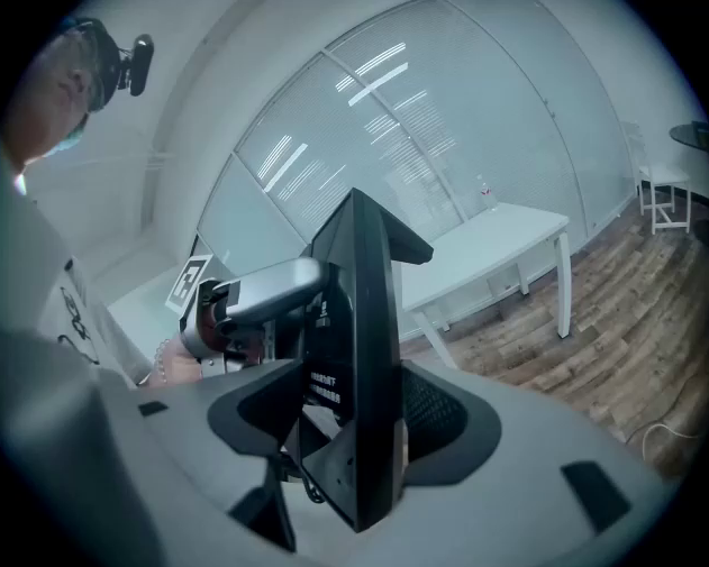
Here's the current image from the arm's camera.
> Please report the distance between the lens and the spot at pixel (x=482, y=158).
79.9 centimeters.
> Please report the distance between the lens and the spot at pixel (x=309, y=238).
134.4 centimeters.
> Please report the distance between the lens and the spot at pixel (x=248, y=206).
131.6 centimeters.
